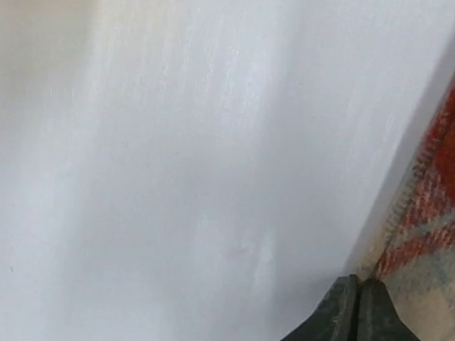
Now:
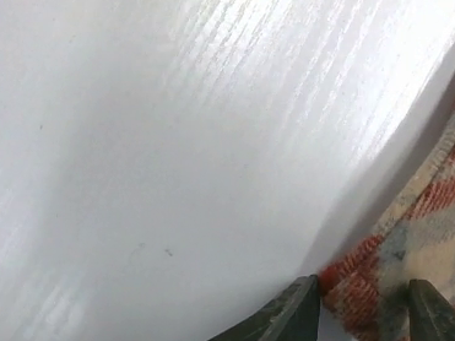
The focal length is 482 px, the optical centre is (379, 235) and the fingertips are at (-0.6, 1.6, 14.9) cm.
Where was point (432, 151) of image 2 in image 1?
[387, 216]
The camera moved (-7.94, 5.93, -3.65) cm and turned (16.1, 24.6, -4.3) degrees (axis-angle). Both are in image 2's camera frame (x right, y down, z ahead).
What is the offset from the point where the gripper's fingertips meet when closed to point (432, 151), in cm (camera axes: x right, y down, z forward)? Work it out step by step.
In image 1: (387, 216)
Lens distortion: small
With the camera's turn undone = (387, 216) rotated by (-16.1, -24.6, 4.3) degrees = (159, 353)
Disparity in x = 159 − 432 = -273 px
Pixels from centre = 159 − 379 = -220 px
Depth = (focal length × move right − pixels from centre × move ahead) ÷ disparity = (482 × (-7.94) − (-220) × (-3.65)) ÷ (-273) = (-3827.08 − 803) ÷ (-273) = -4630.08 ÷ (-273) = 17.0 cm
Right of the camera = (x − centre x) × depth ÷ focal length = (432 − 379) × 17.0 ÷ 482 = 1.9 cm
Down from the camera = (y − centre y) × depth ÷ focal length = (151 − 235) × 17.0 ÷ 482 = -3.0 cm
Offset = (right, down, depth) − fingertips = (1.9, -3.0, 17.0) − (-0.6, 1.6, 14.9) = (2.5, -4.6, 2.1) cm
Between the fingers? no
